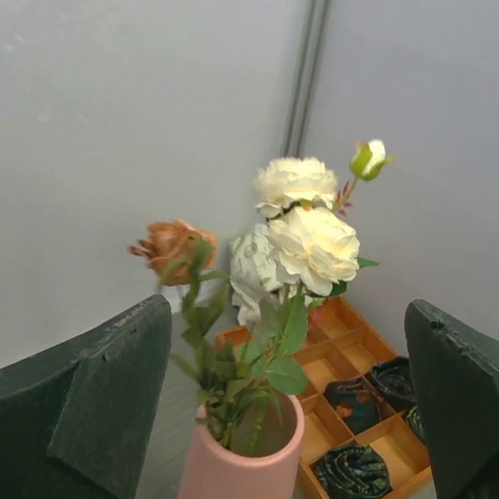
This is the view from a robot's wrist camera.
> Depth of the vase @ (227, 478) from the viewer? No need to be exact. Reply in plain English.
The depth is 14 in.
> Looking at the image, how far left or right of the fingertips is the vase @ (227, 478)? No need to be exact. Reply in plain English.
Around 2 in to the left.
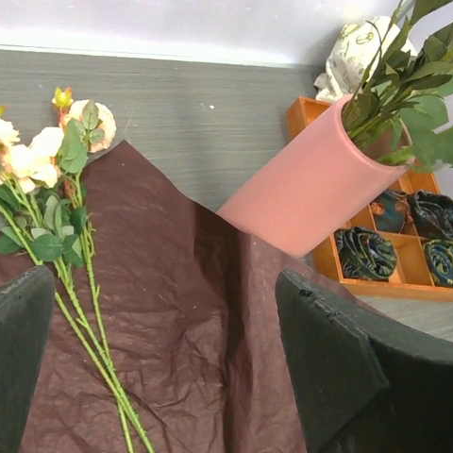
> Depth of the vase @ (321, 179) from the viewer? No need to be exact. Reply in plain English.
The depth is 15 in.
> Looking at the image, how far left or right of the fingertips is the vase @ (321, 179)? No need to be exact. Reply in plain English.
Around 6 in to the right.
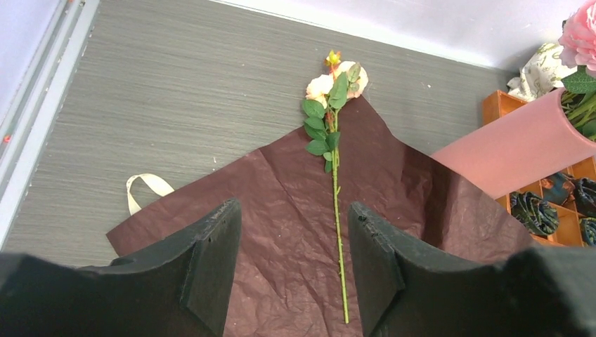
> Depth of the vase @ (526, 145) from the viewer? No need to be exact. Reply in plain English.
The depth is 15 in.
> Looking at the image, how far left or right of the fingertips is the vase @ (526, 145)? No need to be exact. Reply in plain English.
Around 12 in to the right.
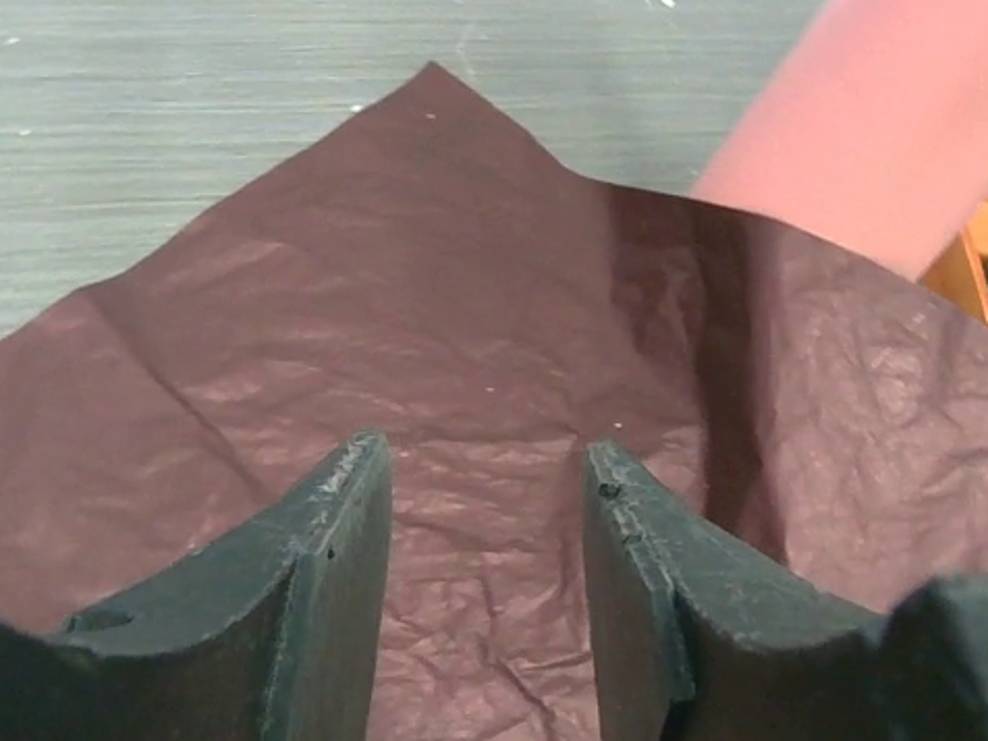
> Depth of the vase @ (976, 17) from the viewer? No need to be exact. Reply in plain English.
The depth is 12 in.
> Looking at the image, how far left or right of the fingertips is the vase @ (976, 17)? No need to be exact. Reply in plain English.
Around 7 in to the right.
